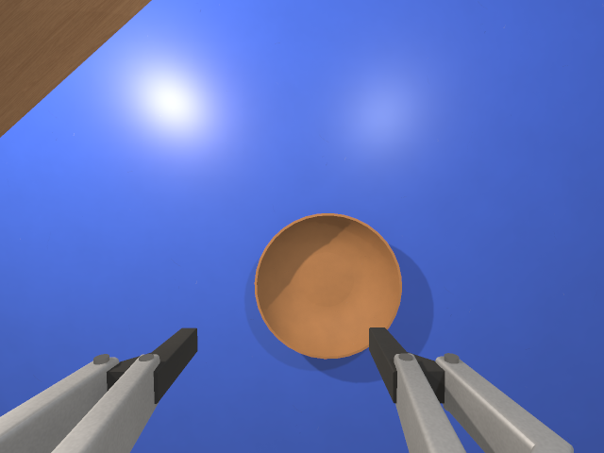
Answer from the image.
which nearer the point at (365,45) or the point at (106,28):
The point at (365,45).
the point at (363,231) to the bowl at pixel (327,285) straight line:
9.3 cm.
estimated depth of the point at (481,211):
42.9 cm.
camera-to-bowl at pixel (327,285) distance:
43.7 cm.
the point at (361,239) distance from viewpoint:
41.5 cm.
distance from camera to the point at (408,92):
42.6 cm.
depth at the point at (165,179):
44.3 cm.
